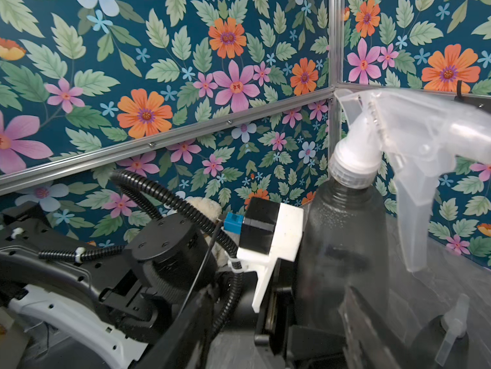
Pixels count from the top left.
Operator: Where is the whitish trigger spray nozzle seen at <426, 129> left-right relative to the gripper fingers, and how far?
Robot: 62 mm right.
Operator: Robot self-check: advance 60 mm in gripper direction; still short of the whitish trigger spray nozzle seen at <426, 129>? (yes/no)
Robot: No.
